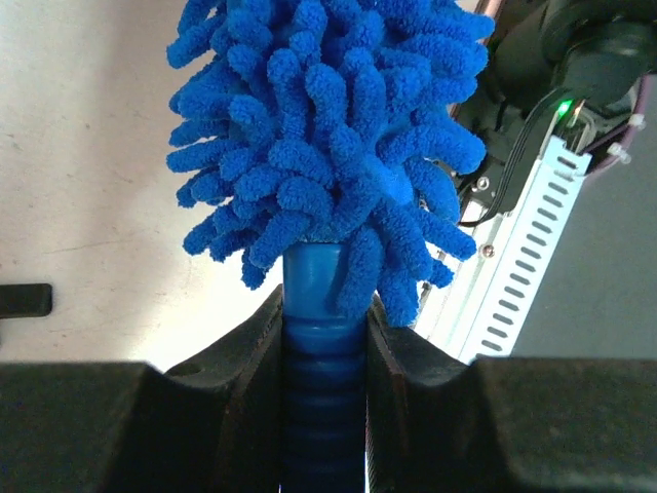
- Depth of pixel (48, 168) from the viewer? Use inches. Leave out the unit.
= 10.0
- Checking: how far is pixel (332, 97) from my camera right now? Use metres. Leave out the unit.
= 0.091
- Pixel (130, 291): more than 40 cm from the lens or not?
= nope
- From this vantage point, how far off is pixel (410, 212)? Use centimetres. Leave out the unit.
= 10.5
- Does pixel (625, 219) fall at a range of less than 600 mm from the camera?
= yep
